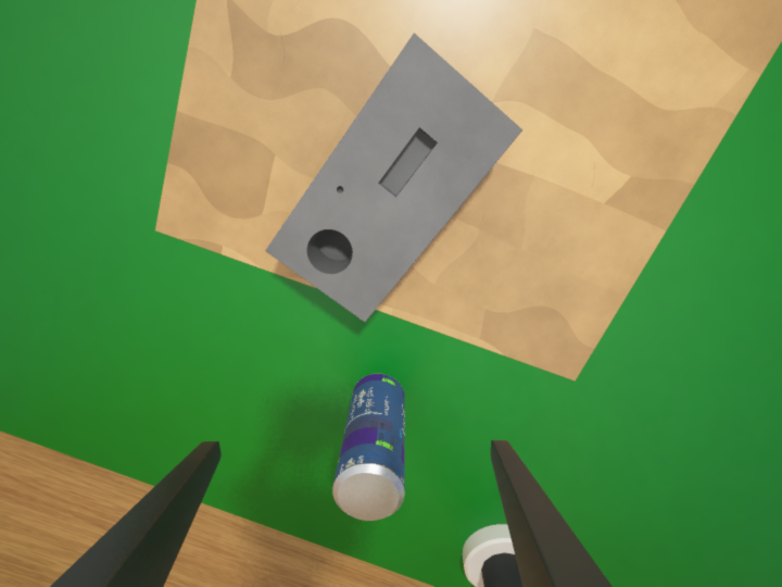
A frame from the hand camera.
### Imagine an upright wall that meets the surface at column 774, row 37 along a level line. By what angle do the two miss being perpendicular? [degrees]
1

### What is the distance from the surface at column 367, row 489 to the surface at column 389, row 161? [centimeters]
23.4

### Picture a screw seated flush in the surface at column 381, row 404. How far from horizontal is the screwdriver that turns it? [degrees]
0

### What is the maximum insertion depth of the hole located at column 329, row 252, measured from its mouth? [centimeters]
4.0

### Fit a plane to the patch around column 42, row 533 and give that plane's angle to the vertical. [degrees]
0

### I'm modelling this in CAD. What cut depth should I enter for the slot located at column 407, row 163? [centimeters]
1.2

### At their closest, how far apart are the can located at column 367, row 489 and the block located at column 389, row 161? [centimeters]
8.3

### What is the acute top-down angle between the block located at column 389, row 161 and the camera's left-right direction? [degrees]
52

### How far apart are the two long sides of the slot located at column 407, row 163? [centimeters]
1.6

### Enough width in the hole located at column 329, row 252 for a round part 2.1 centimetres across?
yes

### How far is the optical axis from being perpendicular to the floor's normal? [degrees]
70

